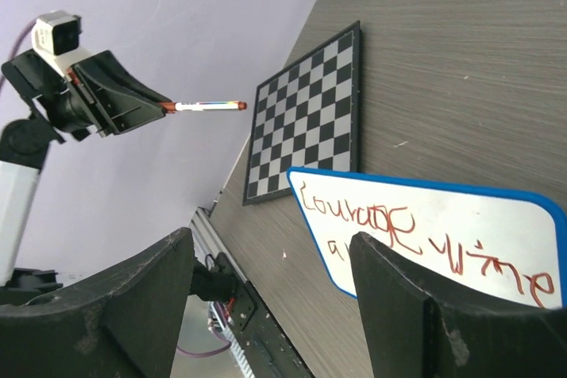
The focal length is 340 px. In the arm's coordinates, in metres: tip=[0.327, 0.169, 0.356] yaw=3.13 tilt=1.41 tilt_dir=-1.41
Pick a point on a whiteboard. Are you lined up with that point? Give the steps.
Whiteboard: pixel (487, 234)
Where the gripper would land if it went straight down: (511, 310)
Gap right in the image ≈ 0.037 m (measured parallel to the ground, though from here the point appears left of the landing spot)
Gap up in the image ≈ 0.037 m
Image right, in the arm's axes = (cos(yaw), sin(yaw)) = (cos(3.13), sin(3.13)) = (-1.000, 0.012)
Image up, in the arm's axes = (-sin(yaw), cos(yaw)) = (-0.012, -1.000)
Move = gap right * image right + gap up * image up = 0.037 * (-1.000, 0.012) + 0.037 * (-0.012, -1.000) = (-0.037, -0.037) m
Target = tip + move = (0.327, 0.169) + (-0.037, -0.037) = (0.290, 0.132) m
Distance to move = sqrt((-0.037)^2 + (-0.037)^2) = 0.052 m
Lined up (within 0.02 m)? 0.052 >= 0.02, so no
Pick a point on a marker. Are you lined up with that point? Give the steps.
Marker: pixel (174, 106)
Where the gripper would land if it went straight down: (511, 310)
Gap right in the image ≈ -0.236 m
Gap up in the image ≈ 0.247 m
Image right, in the arm's axes = (cos(yaw), sin(yaw)) = (cos(3.13), sin(3.13)) = (-1.000, 0.012)
Image up, in the arm's axes = (-sin(yaw), cos(yaw)) = (-0.012, -1.000)
Move = gap right * image right + gap up * image up = -0.236 * (-1.000, 0.012) + 0.247 * (-0.012, -1.000) = (0.233, -0.250) m
Target = tip + move = (0.327, 0.169) + (0.233, -0.250) = (0.560, -0.081) m
Distance to move = sqrt(0.233^2 + (-0.250)^2) = 0.342 m
Lined up (within 0.02 m)? 0.342 >= 0.02, so no
